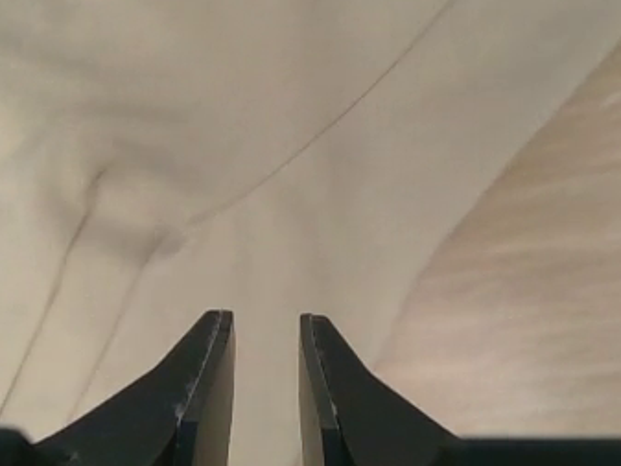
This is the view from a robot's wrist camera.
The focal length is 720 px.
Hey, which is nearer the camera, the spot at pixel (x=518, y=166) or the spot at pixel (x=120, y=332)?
The spot at pixel (x=518, y=166).
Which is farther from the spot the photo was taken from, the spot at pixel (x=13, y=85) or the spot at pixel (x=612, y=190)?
The spot at pixel (x=13, y=85).
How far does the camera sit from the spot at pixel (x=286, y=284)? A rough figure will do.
Roughly 10 inches.
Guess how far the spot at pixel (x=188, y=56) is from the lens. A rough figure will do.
Roughly 10 inches.
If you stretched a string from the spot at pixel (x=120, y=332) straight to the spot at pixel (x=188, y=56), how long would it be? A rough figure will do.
Roughly 4 inches.
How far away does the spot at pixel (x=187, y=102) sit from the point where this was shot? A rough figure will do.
Roughly 10 inches.
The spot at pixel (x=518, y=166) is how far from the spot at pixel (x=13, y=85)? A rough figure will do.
Roughly 7 inches.
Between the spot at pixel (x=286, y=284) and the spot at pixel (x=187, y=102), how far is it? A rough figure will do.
Roughly 3 inches.
